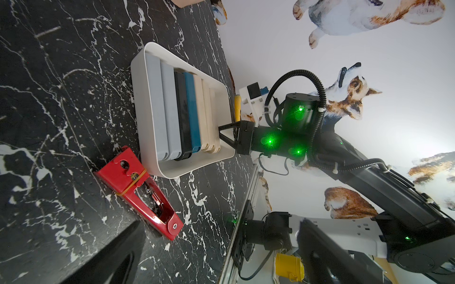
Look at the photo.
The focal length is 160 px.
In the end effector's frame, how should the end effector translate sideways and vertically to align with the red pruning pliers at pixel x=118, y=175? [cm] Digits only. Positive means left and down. [12.0, 3.0]
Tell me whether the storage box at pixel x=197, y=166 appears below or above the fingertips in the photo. Above.
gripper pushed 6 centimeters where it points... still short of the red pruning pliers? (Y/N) Y.
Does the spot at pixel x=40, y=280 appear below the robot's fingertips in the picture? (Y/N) Y.
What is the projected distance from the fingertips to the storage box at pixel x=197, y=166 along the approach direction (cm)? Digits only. 17.7
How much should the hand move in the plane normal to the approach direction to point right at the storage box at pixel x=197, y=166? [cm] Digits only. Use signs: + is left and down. [4.6, 8.7]
